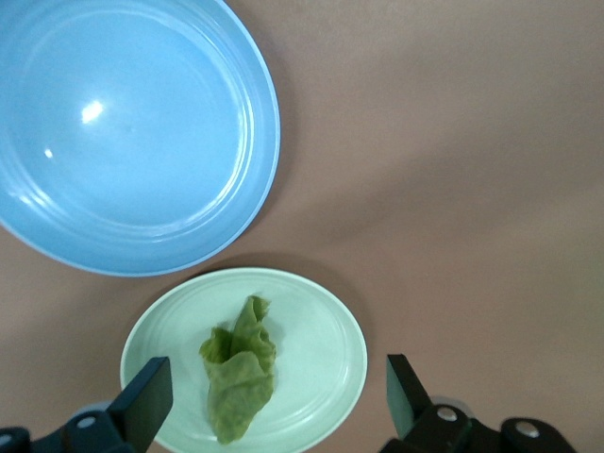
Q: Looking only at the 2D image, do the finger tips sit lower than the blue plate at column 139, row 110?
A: yes
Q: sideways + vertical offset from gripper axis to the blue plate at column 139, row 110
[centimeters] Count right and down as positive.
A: -9.8, -12.8
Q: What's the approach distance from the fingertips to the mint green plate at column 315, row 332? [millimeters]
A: 141
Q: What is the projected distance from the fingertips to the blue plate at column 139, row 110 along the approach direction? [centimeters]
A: 9.5
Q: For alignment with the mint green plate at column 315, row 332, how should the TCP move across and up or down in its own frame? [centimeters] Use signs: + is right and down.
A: 2.2, 4.5
